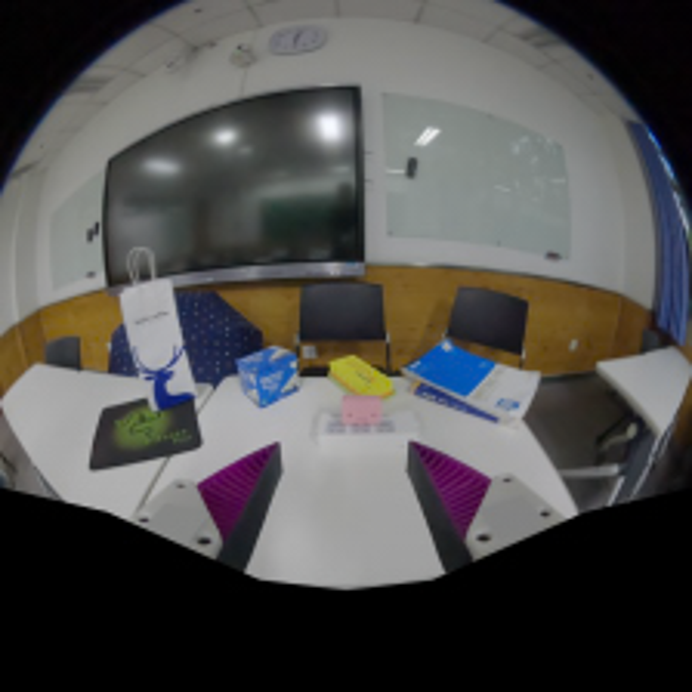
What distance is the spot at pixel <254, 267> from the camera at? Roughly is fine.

142 centimeters

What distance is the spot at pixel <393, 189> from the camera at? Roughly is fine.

135 centimeters

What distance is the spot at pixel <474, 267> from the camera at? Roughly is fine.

154 centimeters

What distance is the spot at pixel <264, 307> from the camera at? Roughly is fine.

161 centimeters

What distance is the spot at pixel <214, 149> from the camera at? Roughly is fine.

109 centimeters

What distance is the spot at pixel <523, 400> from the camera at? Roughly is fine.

50 centimeters

